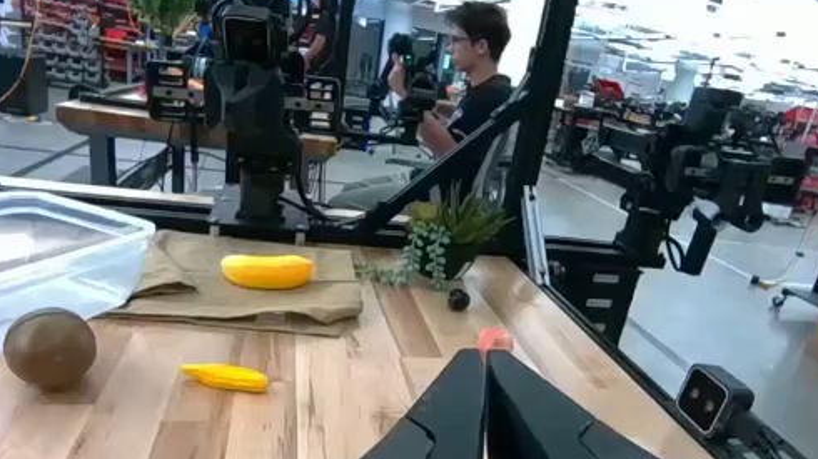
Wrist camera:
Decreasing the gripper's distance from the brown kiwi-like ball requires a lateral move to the left.
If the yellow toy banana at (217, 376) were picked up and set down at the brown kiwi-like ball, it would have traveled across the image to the left.
